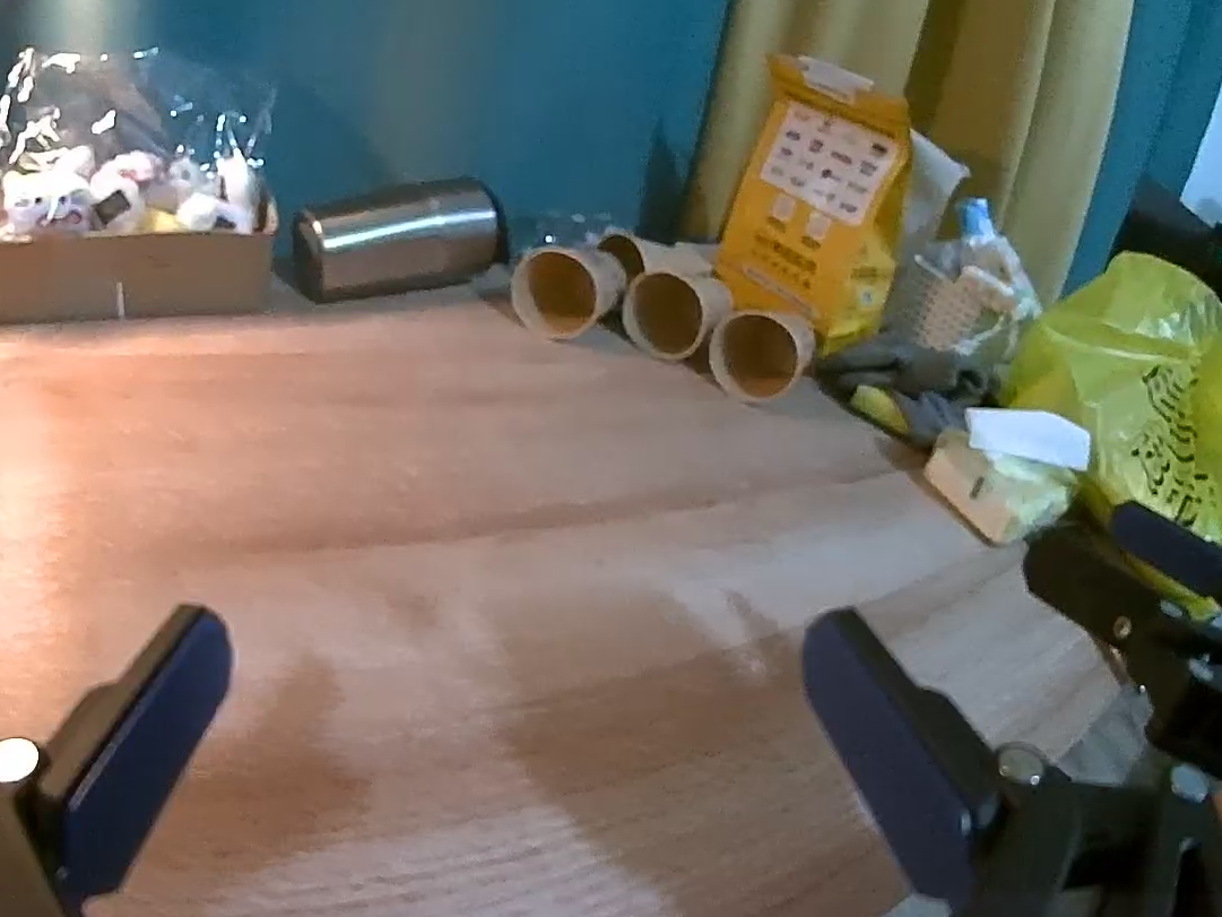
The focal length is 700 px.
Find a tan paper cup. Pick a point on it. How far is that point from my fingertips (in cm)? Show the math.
Where the fingertips would meet: at (509, 604), depth ≈ 13.1 cm
Tan paper cup: at (561, 290), depth ≈ 55.1 cm
Ahead = object depth - fingertip depth = 55.1 - 13.1 = 42.0 cm
Right of the fingertips ≈ 4.1 cm
Down from the fingertips ≈ -14.2 cm
Total distance = √(ahead² + right² + down²) = √(42.0² + 4.1² + (-14.2)²) = 44.5 cm
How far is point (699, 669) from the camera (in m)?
0.292
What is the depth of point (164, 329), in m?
0.430
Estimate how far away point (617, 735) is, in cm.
25.6
